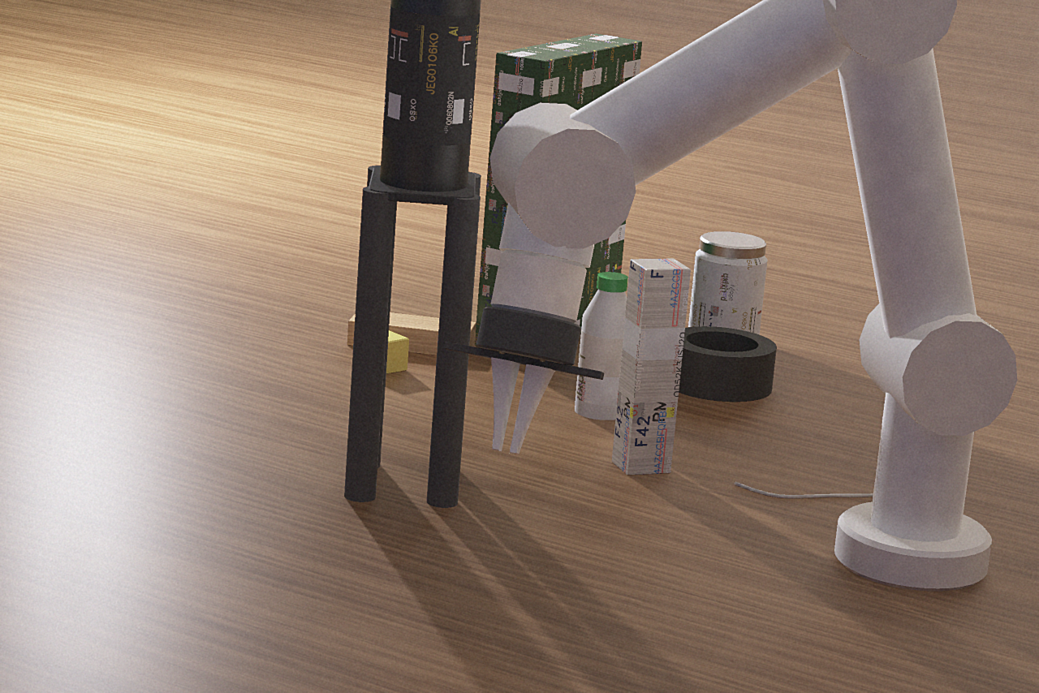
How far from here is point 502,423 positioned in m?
1.96

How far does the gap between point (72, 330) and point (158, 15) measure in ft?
7.20

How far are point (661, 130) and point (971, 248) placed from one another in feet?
4.64

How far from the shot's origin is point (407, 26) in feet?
6.63

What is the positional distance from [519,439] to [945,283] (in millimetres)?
367

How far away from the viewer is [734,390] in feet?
8.15

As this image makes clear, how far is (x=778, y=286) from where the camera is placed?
9.750ft

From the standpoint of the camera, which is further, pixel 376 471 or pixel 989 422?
pixel 376 471

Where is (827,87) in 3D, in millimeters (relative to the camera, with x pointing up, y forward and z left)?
(475, 4434, -564)

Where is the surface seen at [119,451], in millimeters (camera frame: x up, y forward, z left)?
(-95, 2193, 362)

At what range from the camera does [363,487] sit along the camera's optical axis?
2110mm

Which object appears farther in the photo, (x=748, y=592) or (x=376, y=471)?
(x=376, y=471)

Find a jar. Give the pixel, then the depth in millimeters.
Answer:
(729, 281), 2637 millimeters

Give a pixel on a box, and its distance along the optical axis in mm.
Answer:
[650,366], 2213 mm

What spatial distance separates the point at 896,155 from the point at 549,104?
292 mm

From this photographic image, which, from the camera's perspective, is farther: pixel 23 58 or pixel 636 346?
pixel 23 58

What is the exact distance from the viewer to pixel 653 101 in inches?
75.72

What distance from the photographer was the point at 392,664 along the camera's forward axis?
5.855 ft

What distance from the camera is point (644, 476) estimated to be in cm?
223.8
